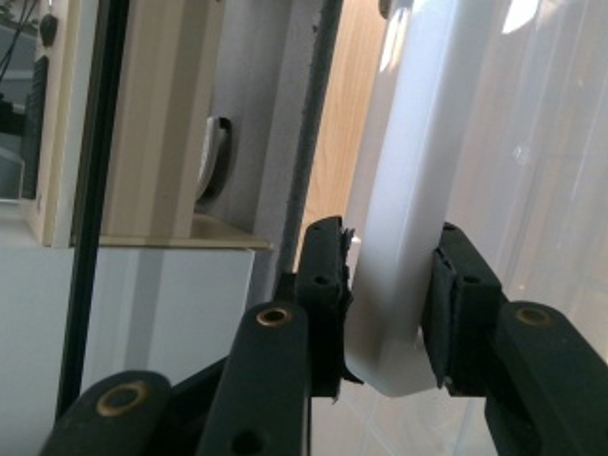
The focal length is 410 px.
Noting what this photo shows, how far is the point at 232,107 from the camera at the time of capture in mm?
1940

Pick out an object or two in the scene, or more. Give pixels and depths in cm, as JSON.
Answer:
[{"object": "lid handle", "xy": [399, 236], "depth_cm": 9.0}]

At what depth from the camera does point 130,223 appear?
4.386 feet

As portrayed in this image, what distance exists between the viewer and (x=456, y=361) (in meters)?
0.079

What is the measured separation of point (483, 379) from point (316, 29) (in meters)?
1.596

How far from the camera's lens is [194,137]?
1.398 meters

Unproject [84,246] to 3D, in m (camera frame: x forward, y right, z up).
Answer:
(0.949, -0.481, -0.040)

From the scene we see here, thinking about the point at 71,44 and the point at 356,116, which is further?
the point at 71,44

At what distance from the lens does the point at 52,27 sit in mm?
1268

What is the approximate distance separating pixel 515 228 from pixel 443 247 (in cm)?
24.9

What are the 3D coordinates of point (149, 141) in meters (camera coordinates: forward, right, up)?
(1.323, -0.477, 0.269)

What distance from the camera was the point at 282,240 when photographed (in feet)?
5.193

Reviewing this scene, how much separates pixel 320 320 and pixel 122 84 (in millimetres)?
1361

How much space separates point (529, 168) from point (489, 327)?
0.264 m

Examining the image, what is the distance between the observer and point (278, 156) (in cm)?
163.0

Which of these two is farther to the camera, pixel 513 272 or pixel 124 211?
pixel 124 211

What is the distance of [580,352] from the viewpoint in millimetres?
60

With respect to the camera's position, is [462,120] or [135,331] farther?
[135,331]
